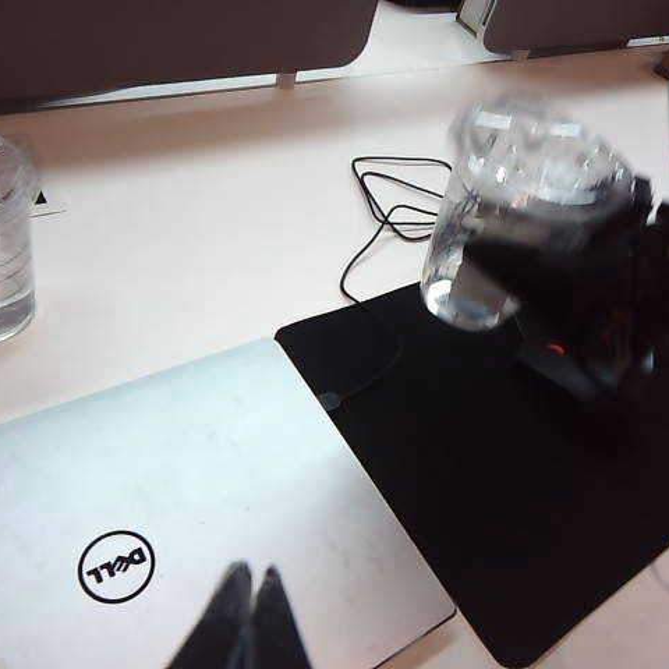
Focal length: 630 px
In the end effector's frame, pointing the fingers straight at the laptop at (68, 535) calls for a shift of 5.2 inches to the left and 7.6 inches down.
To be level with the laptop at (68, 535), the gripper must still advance 7.6 inches.
